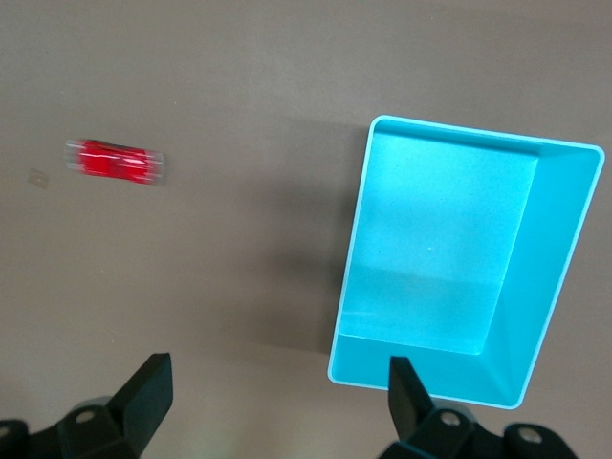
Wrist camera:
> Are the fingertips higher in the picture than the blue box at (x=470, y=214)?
No.
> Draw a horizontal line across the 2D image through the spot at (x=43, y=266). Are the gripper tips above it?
No.
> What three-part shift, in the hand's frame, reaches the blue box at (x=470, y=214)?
The blue box is 0.234 meters to the right, 0.043 meters up and 0.340 meters forward.
